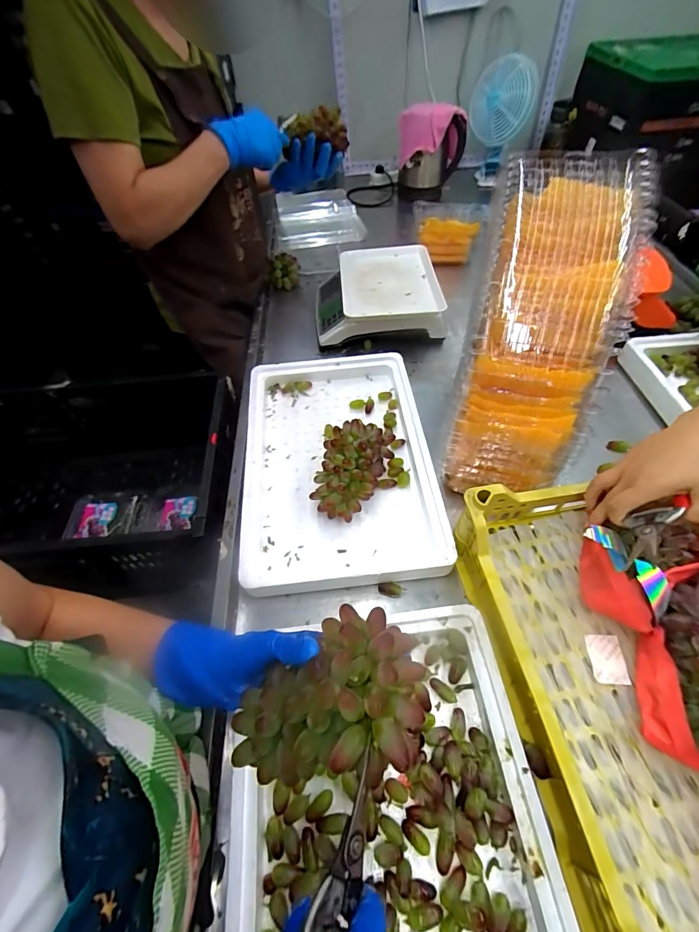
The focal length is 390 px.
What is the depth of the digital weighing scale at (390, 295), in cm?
89.9
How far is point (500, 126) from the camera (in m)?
1.137
